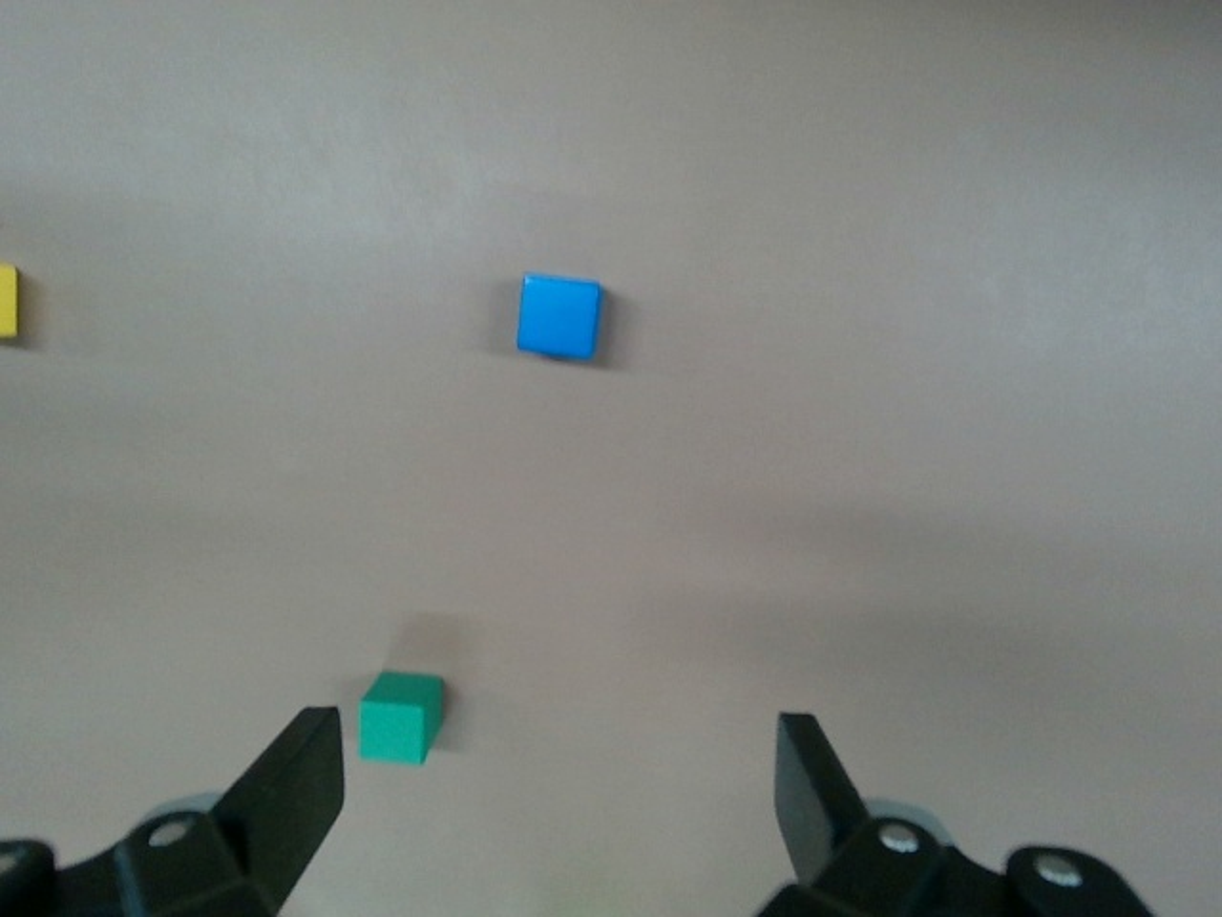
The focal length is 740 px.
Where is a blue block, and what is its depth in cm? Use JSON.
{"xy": [558, 319], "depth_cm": 48.2}
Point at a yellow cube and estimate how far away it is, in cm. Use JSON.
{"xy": [6, 268], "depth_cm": 52.4}
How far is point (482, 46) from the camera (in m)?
0.492
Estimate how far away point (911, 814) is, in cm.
59.7
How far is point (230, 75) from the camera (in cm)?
50.1
